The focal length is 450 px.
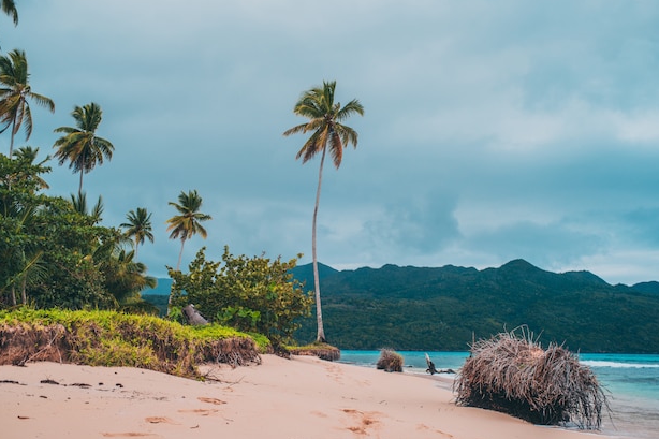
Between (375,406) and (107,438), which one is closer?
(107,438)

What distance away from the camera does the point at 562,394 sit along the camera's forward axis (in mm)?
8185

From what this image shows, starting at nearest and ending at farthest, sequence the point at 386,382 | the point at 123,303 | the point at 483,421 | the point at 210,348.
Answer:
the point at 483,421, the point at 210,348, the point at 386,382, the point at 123,303

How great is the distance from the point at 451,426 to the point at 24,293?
61.0ft

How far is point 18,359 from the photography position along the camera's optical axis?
5.77 metres

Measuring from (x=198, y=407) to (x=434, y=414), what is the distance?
4.21 metres

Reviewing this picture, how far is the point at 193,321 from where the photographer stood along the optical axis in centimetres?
1499

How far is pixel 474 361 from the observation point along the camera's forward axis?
9267 millimetres

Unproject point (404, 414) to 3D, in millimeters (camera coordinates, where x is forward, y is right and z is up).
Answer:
(6744, 1121, -2937)

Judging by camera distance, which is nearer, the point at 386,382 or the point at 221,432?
the point at 221,432

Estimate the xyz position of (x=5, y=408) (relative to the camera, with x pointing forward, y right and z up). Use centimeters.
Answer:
(360, -259, -151)

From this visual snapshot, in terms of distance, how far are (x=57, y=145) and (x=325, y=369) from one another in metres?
33.8

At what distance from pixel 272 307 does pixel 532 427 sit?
10.2 m

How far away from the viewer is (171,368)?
295 inches

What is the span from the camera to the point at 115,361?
6.58m

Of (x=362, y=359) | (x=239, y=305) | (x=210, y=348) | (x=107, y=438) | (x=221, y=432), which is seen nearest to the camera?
(x=107, y=438)

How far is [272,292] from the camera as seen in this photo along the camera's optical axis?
52.7ft

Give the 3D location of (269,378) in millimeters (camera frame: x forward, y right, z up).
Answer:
(10049, -1333, -3555)

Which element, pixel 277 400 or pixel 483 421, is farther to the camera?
pixel 483 421

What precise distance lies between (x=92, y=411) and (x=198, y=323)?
11.3m

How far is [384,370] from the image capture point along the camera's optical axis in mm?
20977

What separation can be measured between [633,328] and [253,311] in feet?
283

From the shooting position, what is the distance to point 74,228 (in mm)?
18775
